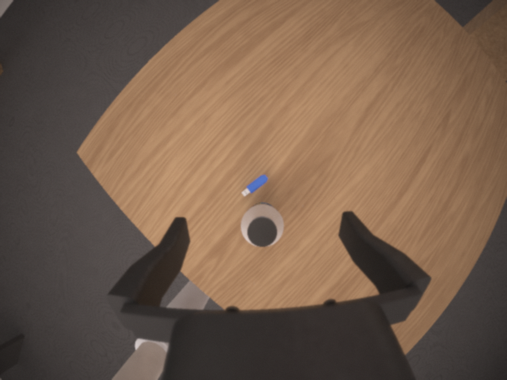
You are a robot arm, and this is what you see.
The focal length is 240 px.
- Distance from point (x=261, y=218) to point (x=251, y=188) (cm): 15.6
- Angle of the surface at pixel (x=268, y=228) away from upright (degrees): 90
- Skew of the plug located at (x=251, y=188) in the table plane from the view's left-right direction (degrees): 37
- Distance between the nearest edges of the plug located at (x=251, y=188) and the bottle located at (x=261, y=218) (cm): 1.9
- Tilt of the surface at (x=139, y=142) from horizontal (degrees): 0
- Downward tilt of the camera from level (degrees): 87
